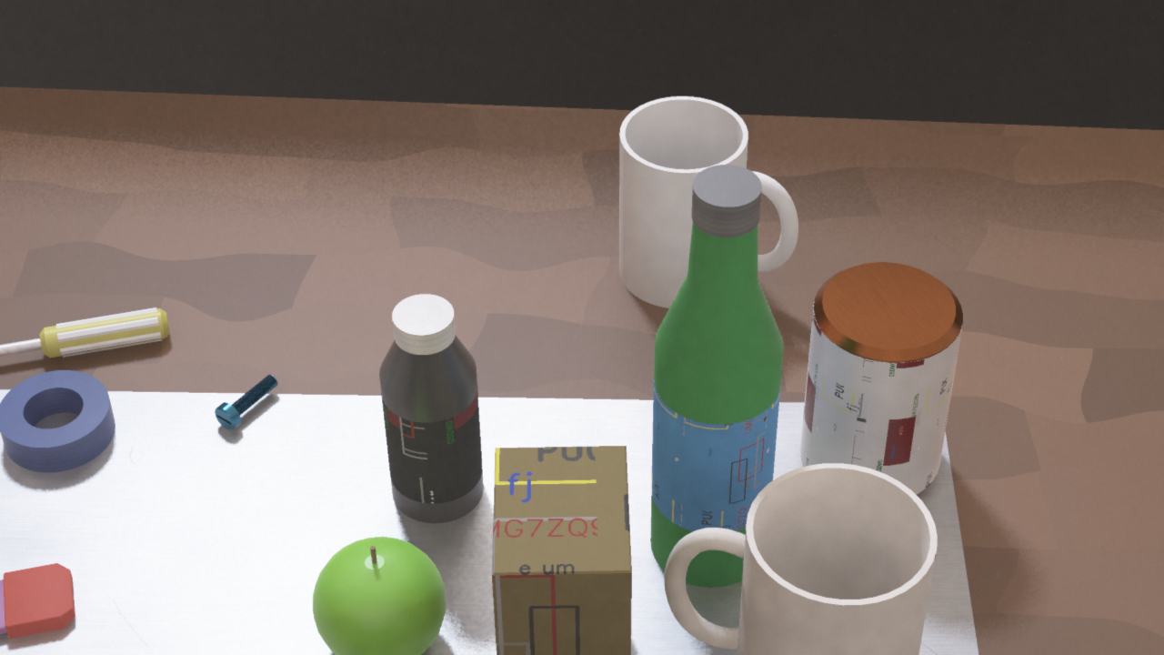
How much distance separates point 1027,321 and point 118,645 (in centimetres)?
53.7

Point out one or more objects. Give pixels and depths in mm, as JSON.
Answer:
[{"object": "bottle", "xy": [715, 380], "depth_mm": 886}, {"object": "mug", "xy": [822, 555], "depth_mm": 922}]

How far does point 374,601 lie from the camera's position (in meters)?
0.905

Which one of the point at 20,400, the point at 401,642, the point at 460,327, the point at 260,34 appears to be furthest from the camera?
the point at 260,34

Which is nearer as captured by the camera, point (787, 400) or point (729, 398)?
point (729, 398)

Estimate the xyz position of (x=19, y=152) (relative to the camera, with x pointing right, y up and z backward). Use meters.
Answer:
(-0.362, 0.113, -1.256)

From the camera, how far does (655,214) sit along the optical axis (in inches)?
43.13

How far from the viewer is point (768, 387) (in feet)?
2.953

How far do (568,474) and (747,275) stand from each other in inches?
4.67

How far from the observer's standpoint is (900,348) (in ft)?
3.106

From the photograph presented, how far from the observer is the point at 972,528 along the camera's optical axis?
1.009 metres

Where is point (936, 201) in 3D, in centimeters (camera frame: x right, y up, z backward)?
(21.9, 7.8, -121.0)

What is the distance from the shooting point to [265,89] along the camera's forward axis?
1519 millimetres

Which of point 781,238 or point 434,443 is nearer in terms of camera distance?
point 434,443

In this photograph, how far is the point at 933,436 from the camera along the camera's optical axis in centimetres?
99.5

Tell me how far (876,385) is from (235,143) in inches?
19.65

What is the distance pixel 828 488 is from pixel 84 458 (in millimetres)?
408

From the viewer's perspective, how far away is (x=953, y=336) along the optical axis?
0.957 meters
